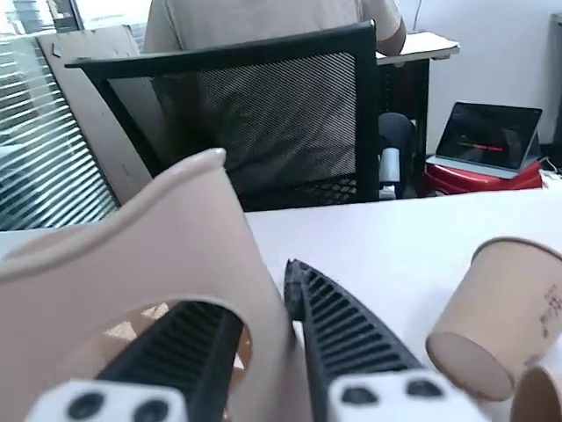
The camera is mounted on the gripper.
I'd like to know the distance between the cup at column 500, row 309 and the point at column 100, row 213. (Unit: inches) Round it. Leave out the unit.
37
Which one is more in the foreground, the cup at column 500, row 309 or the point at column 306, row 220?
cup at column 500, row 309
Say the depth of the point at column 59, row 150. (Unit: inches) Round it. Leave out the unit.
36
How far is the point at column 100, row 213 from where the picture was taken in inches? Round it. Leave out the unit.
39
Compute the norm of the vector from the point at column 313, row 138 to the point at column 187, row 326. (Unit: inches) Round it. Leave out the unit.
23
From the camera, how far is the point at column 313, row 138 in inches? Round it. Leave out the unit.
27
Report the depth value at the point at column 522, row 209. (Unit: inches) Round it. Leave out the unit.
15
